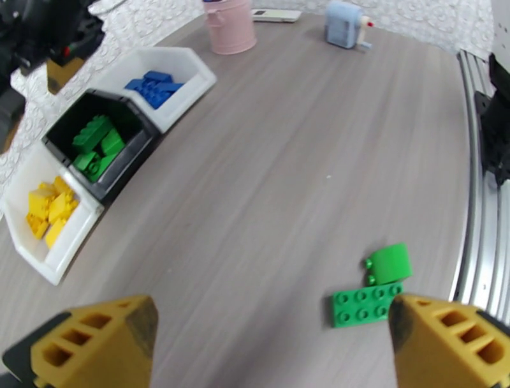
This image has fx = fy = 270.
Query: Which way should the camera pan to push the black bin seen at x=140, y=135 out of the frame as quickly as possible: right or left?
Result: right
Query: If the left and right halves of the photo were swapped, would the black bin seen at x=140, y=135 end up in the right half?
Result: yes
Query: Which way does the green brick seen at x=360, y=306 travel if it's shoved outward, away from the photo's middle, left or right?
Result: right
